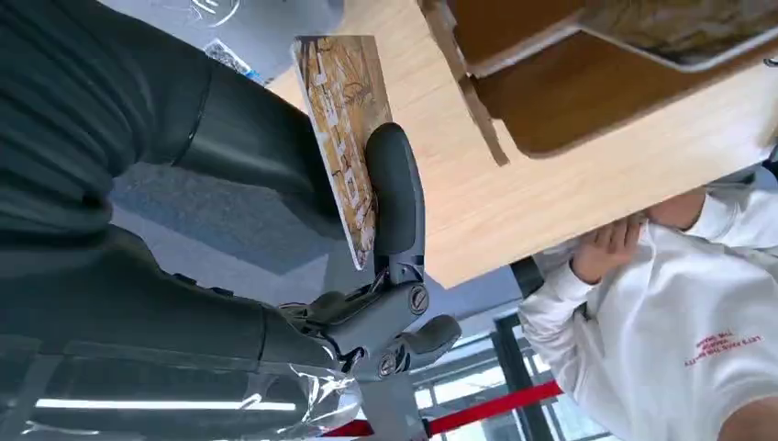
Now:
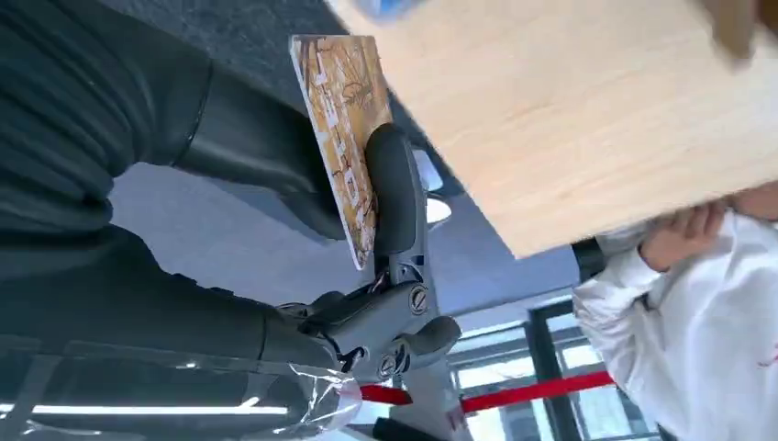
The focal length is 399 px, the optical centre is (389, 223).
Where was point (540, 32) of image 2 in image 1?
[405, 96]
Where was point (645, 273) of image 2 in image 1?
[579, 286]
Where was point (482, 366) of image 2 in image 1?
[455, 379]
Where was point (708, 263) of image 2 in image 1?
[633, 271]
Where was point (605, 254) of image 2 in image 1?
[542, 270]
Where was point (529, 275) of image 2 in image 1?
[491, 286]
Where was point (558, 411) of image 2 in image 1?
[530, 418]
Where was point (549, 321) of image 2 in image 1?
[514, 329]
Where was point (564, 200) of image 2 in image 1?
[477, 233]
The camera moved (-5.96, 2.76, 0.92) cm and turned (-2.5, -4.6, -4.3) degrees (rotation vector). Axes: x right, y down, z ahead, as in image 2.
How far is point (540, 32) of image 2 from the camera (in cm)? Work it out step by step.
In image 1: (405, 96)
Lens distortion: small
With the camera's turn undone = (405, 96) rotated by (2.5, 4.6, 4.3) degrees = (448, 78)
Shift in x = 448 − 540 = -92 px
Pixels from centre = 448 − 389 = 59 px
Depth = (focal length × move right − pixels from centre × move ahead) / shift = (399 × (-5.96) − 59 × 0.92) / (-92) = (-2378.04 − 54.28) / (-92) = -2432.32 / (-92) = 26.4 cm
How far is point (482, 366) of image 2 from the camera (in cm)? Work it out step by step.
In image 1: (455, 379)
Lens distortion: small
With the camera's turn undone = (455, 379) rotated by (2.5, 4.6, 4.3) degrees = (476, 367)
Shift in x = 476 − 482 = -6 px, too small to triangulate
Estimated depth ≈ 361.6 cm
